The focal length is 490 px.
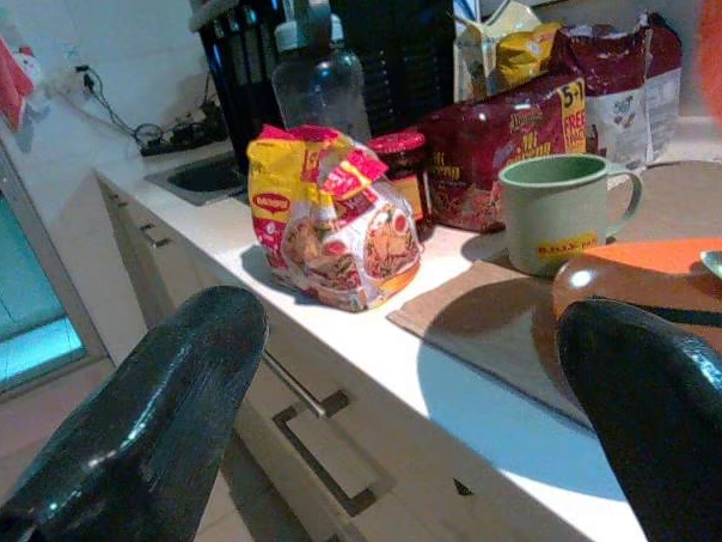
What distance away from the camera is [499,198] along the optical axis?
471mm

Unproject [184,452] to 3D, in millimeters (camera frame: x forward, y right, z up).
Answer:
(68, -24, -25)

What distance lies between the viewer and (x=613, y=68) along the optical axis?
52.1 cm

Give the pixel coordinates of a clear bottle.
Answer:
(320, 80)

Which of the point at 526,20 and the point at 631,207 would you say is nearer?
the point at 631,207

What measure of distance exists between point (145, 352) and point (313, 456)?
54.4 centimetres

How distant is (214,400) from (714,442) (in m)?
0.070

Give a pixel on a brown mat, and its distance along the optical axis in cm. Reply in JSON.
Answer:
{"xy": [511, 340], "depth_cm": 32.0}

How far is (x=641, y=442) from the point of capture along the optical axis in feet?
0.246

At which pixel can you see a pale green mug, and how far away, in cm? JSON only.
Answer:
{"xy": [557, 213], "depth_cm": 35.6}

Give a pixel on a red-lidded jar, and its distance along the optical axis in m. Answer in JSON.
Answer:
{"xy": [401, 171], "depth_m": 0.470}

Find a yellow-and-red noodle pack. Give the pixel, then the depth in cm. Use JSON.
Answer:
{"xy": [332, 225], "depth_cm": 36.4}

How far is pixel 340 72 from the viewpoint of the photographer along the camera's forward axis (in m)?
0.468

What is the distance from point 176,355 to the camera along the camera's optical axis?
0.069 m

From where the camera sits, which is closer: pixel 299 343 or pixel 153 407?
pixel 153 407

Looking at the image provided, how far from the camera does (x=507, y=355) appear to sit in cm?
30.6

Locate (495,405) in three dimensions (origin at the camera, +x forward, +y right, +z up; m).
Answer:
(0.272, 0.075, -0.075)

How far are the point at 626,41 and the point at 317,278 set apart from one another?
0.433 m

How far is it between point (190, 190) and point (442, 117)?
635 millimetres

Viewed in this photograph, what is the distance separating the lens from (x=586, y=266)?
36.4 cm

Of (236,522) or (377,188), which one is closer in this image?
(377,188)

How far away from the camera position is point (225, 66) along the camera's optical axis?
0.726m
